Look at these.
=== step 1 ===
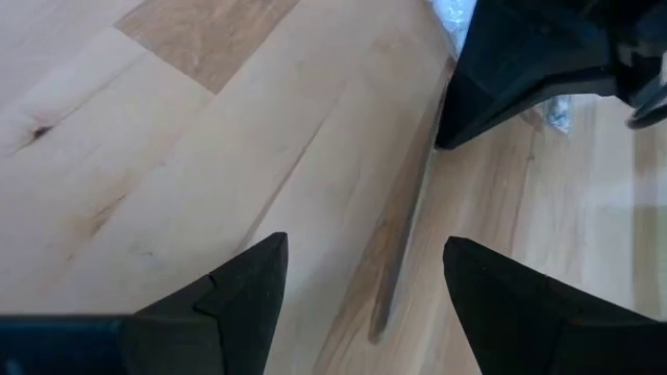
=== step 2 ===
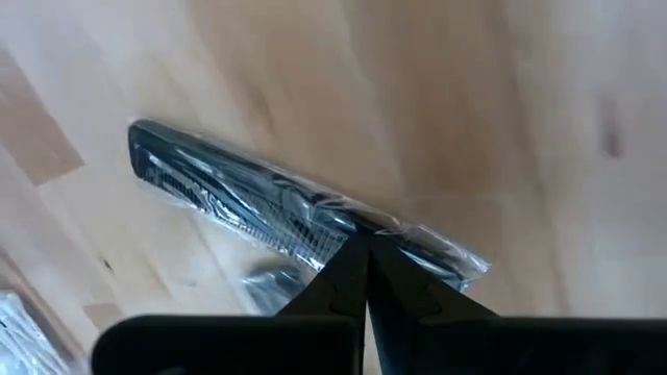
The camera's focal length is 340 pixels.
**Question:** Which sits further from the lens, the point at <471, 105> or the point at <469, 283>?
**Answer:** the point at <469, 283>

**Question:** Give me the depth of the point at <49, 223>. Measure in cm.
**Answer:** 16.9 cm

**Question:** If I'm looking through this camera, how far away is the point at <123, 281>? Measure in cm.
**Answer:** 17.0 cm

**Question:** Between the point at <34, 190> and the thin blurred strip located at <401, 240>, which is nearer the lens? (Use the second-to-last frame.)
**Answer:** the point at <34, 190>

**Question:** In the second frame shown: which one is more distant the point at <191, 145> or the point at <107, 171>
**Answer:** the point at <107, 171>

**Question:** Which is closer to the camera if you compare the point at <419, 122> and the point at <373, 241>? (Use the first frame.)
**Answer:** the point at <373, 241>

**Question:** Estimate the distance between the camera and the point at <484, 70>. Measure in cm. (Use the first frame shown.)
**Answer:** 15.3 cm

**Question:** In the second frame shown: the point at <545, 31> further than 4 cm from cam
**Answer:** yep

